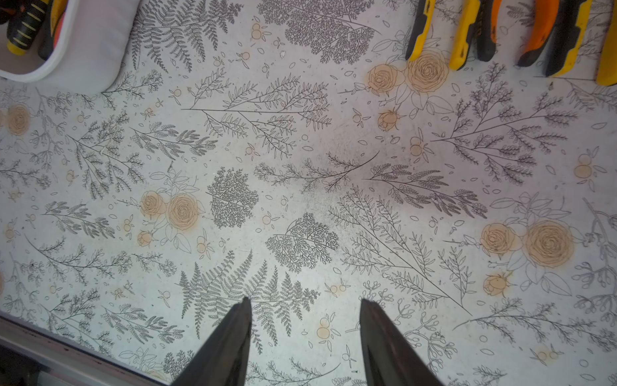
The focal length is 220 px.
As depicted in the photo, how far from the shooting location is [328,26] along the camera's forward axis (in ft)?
0.76

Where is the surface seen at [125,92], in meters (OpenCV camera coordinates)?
(-0.220, -0.112, 0.261)

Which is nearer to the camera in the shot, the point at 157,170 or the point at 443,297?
the point at 443,297

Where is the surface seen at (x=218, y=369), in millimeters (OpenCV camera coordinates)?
(-28, 51, 69)

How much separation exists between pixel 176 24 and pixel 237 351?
0.32m

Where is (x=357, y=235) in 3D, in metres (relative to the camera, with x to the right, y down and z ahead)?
(0.049, 0.039, 0.227)

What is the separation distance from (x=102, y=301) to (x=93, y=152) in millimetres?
169

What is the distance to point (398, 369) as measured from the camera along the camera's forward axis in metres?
0.07

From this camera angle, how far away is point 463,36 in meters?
0.20

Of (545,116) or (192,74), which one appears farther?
(192,74)

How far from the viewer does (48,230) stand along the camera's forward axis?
0.896 ft

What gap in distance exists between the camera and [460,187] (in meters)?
0.21

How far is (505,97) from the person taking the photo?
21.1 centimetres

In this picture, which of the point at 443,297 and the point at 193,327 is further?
the point at 193,327

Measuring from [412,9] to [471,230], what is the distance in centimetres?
20.7

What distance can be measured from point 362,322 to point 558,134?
24.9 cm

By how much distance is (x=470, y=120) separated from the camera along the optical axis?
0.704ft

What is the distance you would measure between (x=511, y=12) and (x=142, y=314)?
48.2 cm

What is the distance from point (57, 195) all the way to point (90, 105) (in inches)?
4.48

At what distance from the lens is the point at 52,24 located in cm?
22.3

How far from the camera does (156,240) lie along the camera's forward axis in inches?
10.02
